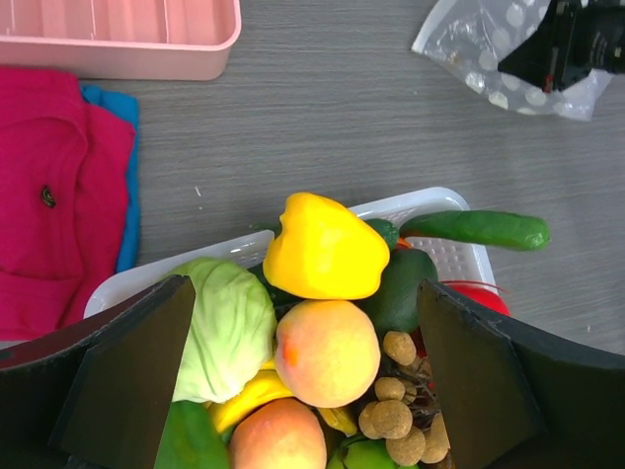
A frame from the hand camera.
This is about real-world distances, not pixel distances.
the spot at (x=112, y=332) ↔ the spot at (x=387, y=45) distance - 0.493 metres
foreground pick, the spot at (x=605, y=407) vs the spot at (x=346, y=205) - the spot at (x=605, y=407)
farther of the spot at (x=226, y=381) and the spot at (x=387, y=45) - the spot at (x=387, y=45)
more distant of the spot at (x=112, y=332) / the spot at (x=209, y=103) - the spot at (x=209, y=103)
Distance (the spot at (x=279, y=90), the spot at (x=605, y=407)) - 0.437 metres
